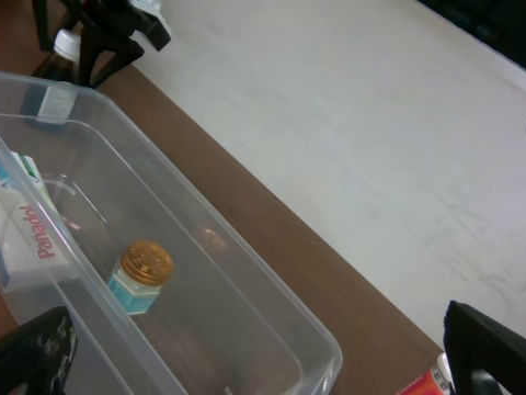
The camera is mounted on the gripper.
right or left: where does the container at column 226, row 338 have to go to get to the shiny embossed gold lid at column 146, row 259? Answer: left
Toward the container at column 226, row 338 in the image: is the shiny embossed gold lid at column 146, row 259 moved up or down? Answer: down
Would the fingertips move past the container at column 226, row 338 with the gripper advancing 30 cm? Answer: yes
